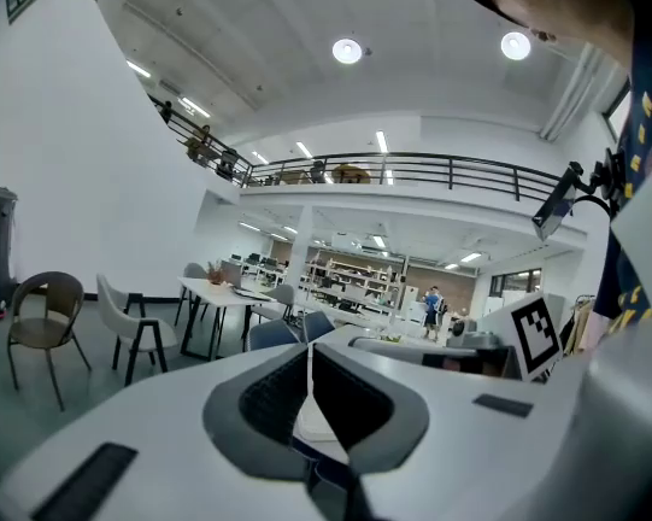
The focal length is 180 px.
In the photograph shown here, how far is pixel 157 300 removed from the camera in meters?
2.183

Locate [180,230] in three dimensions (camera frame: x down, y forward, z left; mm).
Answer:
(-466, 2348, 2287)

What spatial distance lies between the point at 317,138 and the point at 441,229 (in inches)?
191.39

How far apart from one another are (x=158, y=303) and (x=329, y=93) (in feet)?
19.563

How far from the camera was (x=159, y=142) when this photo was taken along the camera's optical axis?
164.7 centimetres

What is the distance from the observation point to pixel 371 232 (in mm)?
5231

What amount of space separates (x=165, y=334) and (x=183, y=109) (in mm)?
7896

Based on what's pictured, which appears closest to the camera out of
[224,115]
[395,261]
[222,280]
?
[222,280]

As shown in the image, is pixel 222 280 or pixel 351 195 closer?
pixel 222 280

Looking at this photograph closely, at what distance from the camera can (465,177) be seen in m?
2.750

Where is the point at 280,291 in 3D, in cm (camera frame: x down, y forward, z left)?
(42.6, 243.0, 62.6)

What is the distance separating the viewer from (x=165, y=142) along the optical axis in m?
1.729

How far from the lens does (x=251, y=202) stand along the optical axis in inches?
181.55

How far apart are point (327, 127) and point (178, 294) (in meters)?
5.956

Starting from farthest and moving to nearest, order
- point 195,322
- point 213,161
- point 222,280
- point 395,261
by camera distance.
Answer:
point 213,161 > point 395,261 > point 195,322 > point 222,280

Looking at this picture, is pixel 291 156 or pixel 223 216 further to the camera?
pixel 291 156

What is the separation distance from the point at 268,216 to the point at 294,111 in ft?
11.328

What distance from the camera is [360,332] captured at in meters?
1.259

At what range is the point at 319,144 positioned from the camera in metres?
5.835

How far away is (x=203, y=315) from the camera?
2287mm

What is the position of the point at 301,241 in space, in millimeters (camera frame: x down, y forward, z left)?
(-386, 3706, 494)

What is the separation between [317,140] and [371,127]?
6.474 ft

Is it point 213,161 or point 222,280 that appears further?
point 213,161
